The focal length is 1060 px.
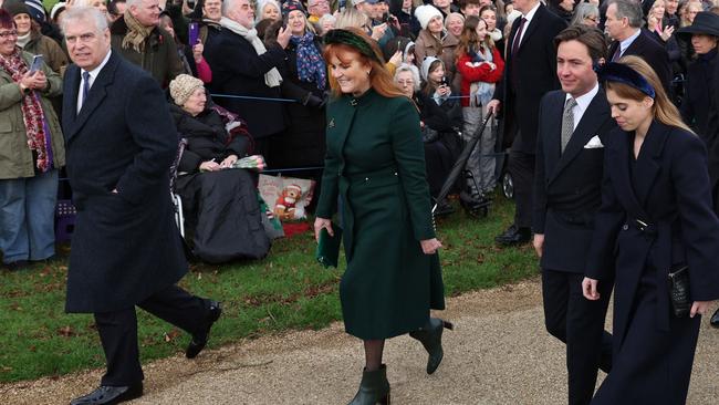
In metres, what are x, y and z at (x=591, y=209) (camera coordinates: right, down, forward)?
(1.10, 0.03, 5.04)

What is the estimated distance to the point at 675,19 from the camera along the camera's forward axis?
14977 millimetres

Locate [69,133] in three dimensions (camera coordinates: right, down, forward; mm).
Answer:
(-1517, -361, 5559)

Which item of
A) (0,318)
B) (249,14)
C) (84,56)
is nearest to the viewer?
(84,56)

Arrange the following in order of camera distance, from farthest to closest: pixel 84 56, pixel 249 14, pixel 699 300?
pixel 249 14
pixel 84 56
pixel 699 300

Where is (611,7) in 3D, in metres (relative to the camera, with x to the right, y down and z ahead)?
(1.97, -1.53, 8.34)

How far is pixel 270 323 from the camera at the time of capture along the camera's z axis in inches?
276

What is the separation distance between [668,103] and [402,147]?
135 centimetres

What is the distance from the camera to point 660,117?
14.9ft

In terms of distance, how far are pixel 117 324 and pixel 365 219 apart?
1428 mm

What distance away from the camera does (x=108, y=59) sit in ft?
18.2

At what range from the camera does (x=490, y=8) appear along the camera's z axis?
41.1 ft

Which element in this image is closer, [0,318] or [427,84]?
[0,318]

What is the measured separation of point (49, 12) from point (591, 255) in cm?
725

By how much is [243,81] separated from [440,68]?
2102 mm

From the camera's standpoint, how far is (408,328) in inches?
219

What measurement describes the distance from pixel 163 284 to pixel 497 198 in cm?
600

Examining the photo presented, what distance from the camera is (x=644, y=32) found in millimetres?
8461

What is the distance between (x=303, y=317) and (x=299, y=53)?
3.65m

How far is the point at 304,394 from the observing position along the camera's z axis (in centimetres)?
582

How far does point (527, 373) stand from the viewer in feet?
20.0

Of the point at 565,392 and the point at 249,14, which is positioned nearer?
the point at 565,392

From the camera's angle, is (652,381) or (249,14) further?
(249,14)
